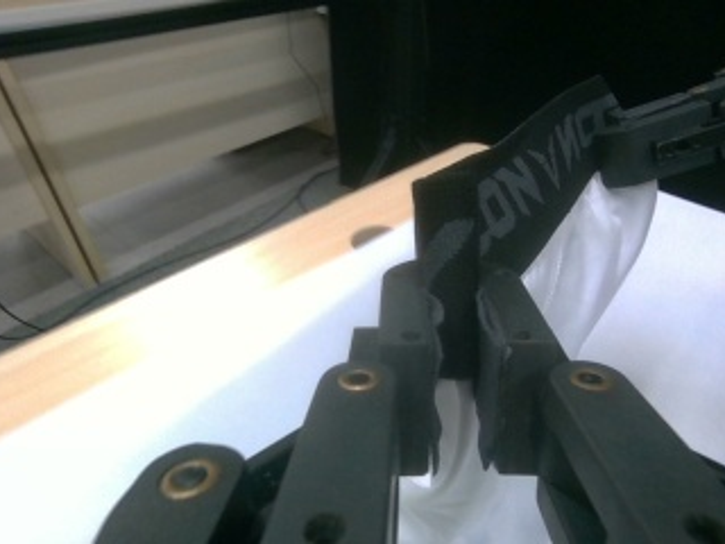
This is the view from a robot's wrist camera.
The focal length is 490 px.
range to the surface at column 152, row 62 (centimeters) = 132.3
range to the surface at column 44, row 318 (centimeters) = 136.2
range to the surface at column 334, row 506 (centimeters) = 5.0
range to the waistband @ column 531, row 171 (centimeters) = 14.5
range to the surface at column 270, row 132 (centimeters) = 169.1
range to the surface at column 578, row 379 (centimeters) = 6.8
